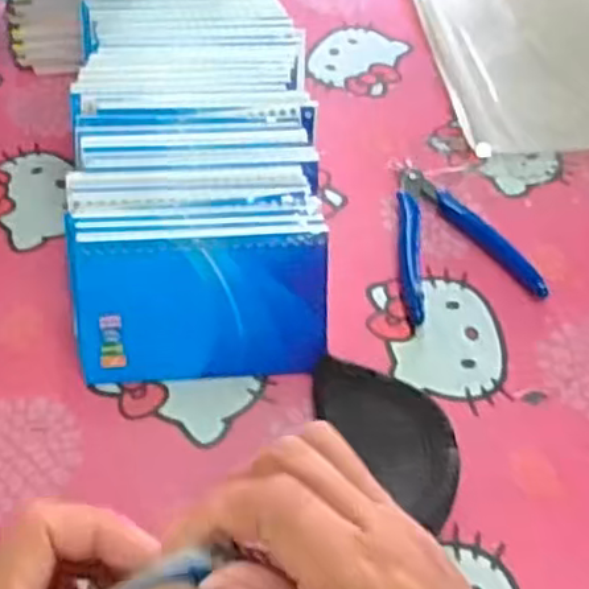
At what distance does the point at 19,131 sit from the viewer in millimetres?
557

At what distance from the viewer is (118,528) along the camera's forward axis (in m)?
0.27

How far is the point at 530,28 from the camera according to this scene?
0.66 metres

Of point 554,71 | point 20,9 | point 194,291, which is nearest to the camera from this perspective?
point 194,291

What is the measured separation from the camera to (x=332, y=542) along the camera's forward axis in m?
0.25

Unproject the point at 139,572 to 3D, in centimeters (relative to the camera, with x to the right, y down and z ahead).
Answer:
(-4.9, 8.3, 27.2)

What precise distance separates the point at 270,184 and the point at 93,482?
0.582ft

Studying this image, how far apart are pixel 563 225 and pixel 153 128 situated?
10.63 inches

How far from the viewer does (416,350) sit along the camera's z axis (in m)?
0.49

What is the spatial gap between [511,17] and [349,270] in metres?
0.30

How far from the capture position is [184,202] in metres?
0.45

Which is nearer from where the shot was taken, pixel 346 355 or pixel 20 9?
pixel 346 355

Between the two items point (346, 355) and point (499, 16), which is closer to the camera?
point (346, 355)

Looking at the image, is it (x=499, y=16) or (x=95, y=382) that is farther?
(x=499, y=16)

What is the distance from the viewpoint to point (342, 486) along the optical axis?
0.873ft

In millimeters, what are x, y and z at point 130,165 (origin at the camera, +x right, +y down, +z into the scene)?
(-93, -72, 457)

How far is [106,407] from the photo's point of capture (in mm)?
449

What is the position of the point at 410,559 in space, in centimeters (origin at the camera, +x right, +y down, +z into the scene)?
(3.1, 7.2, 25.4)

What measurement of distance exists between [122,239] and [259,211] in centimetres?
7.5

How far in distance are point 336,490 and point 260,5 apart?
38.2cm

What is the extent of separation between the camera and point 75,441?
1.435 feet

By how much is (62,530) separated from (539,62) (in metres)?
0.52

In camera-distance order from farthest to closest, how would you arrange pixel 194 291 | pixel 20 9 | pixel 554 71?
pixel 554 71, pixel 20 9, pixel 194 291
